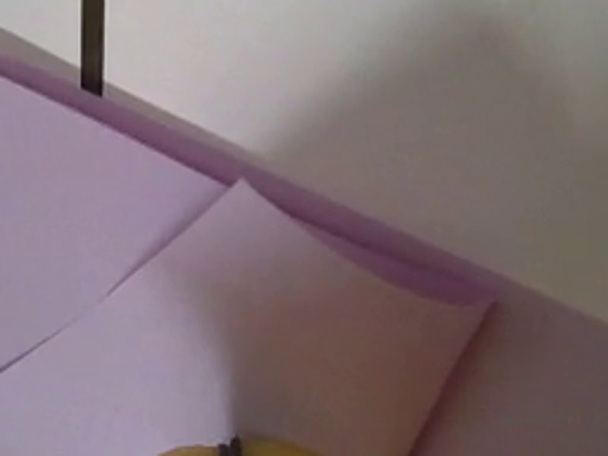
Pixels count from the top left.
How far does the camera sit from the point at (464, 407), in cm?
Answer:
The depth is 8.0 centimeters.
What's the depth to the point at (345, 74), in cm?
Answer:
7.9 centimeters, roughly.
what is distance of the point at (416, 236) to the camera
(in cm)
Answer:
Somewhere near 7.8 centimeters.
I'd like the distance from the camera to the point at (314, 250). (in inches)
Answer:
Maybe 3.4 inches.
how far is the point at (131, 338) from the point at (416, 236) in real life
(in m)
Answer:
approx 0.042 meters
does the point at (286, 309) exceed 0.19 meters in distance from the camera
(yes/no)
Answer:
No.
